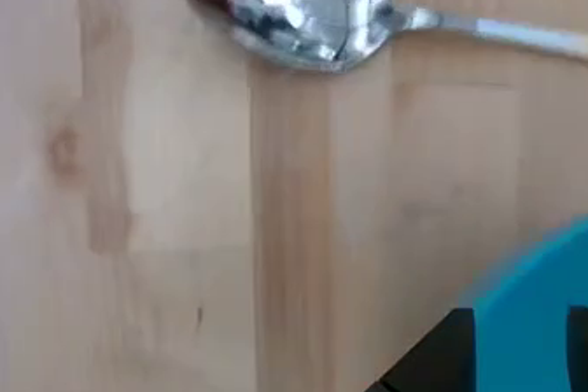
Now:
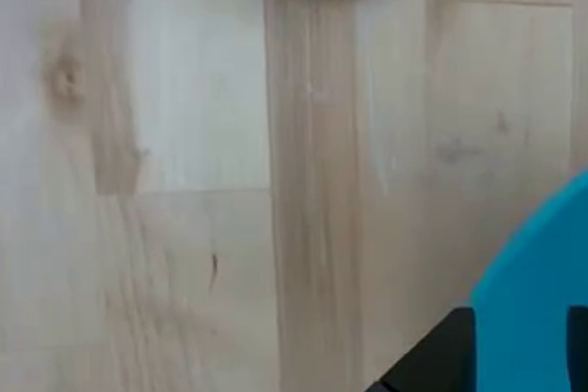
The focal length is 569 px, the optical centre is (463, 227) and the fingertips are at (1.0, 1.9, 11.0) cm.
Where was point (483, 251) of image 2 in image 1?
[441, 298]
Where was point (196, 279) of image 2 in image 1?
[181, 329]
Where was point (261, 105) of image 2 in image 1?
[244, 173]
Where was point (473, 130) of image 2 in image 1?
[432, 194]
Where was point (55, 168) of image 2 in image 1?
[51, 230]
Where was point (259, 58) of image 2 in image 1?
[244, 132]
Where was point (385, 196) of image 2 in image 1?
[354, 252]
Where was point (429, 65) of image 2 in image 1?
[393, 138]
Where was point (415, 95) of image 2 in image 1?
[381, 164]
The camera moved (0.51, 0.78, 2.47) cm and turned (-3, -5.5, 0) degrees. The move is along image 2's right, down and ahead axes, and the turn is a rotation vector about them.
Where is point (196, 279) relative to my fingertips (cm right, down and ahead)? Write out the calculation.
Match in image 1: (181, 329)
Lens distortion: small
Corrected for the turn = (181, 329) rotated by (3, 5.5, 0) degrees = (248, 295)
Parallax in x = 248 - 196 = 52 px
Pixels from centre = 248 - 463 = -215 px
Depth = (focal length × move right - pixels from centre × move ahead) / parallax = (569 × 0.51 - (-215) × 2.47) / 52 = (290.19 - (-531.05)) / 52 = 821.24 / 52 = 15.8 cm
Right of the camera = (x - centre x) × depth / focal length = (196 - 463) × 15.8 / 569 = -7.4 cm
Down from the camera = (y - centre y) × depth / focal length = (279 - 227) × 15.8 / 569 = 1.4 cm
From the fingertips = (right, down, depth) - fingertips = (-7.4, 1.4, 15.8) - (1.0, 1.9, 11.0) = (-8.4, -0.5, 4.8) cm
Would the fingertips close on that exact spot? no
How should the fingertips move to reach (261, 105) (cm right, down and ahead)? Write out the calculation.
Match in image 1: (244, 173)
Lens distortion: small
Corrected for the turn = (244, 173) rotated by (3, 5.5, 0) degrees = (304, 145)
Parallax in x = 304 - 261 = 43 px
Pixels from centre = 304 - 463 = -159 px
Depth = (focal length × move right - pixels from centre × move ahead) / parallax = (569 × 0.51 - (-159) × 2.47) / 43 = (290.19 - (-392.73)) / 43 = 682.92 / 43 = 15.9 cm
Right of the camera = (x - centre x) × depth / focal length = (261 - 463) × 15.9 / 569 = -5.6 cm
Down from the camera = (y - centre y) × depth / focal length = (105 - 227) × 15.9 / 569 = -3.4 cm
From the fingertips = (right, down, depth) - fingertips = (-5.6, -3.4, 15.9) - (1.0, 1.9, 11.0) = (-6.6, -5.3, 4.9) cm
Would the fingertips close on that exact spot? no
